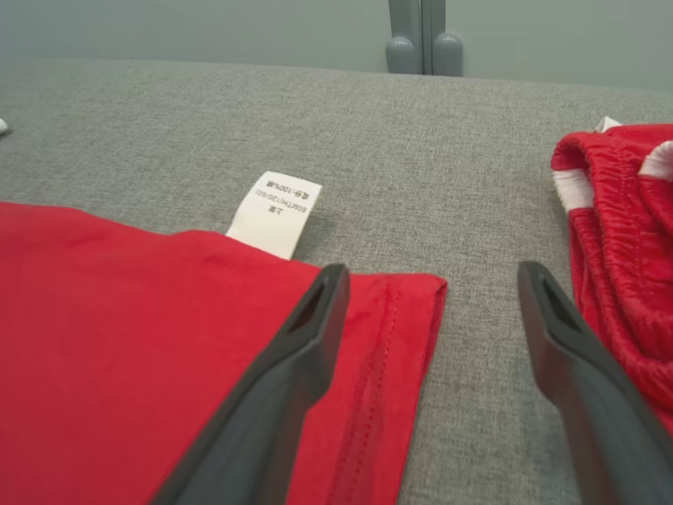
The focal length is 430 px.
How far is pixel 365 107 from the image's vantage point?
0.748ft

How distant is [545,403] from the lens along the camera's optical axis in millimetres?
116

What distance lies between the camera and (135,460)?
12.7cm

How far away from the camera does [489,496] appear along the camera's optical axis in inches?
4.18

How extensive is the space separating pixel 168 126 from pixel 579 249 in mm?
207

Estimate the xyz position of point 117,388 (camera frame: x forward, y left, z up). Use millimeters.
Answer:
(140, 64, -40)

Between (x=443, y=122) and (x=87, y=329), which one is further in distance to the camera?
(x=443, y=122)

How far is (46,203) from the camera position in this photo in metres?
0.206

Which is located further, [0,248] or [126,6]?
[126,6]

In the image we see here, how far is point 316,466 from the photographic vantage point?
0.118 metres

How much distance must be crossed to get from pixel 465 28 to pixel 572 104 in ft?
1.083

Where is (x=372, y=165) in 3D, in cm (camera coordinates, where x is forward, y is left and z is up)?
(19.3, -1.6, 4.0)

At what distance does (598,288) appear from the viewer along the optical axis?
11.5 centimetres

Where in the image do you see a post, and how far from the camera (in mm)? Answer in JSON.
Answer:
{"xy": [430, 0], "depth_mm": 470}

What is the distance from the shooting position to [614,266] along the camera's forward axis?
0.359 feet

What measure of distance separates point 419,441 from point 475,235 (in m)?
0.078

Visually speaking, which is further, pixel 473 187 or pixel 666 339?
pixel 473 187

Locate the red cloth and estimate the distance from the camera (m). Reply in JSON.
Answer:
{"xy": [37, 321], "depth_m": 0.160}

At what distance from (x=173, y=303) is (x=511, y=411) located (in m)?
0.113
